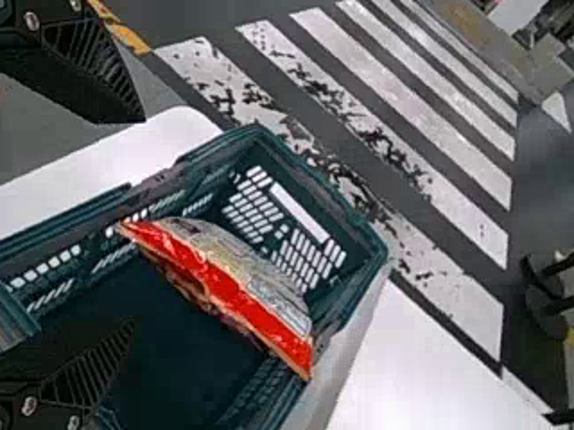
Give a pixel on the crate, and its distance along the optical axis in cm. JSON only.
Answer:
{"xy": [368, 230], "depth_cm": 40.6}

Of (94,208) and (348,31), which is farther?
(348,31)

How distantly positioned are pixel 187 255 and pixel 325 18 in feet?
11.363

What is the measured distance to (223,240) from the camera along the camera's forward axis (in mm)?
356

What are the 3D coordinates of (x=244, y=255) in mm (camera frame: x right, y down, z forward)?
(-40, 38, 364)

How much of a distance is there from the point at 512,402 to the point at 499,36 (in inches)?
290.05

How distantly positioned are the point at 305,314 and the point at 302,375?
0.189 feet

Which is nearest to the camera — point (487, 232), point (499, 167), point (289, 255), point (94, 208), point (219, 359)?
point (94, 208)

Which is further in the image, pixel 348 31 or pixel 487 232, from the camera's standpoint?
pixel 348 31

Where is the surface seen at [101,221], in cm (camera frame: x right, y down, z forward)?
(-14.0, 0.5, 28.9)

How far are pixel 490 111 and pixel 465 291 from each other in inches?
112.10

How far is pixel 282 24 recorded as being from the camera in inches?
110.18

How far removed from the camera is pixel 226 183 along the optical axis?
489 millimetres

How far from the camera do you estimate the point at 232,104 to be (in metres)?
1.950

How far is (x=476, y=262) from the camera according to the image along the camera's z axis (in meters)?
2.279

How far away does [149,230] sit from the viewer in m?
0.290

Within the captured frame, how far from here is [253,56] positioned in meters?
2.333

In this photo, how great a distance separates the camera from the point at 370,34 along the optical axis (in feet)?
11.873

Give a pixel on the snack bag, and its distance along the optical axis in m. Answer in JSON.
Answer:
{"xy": [225, 291], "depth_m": 0.282}
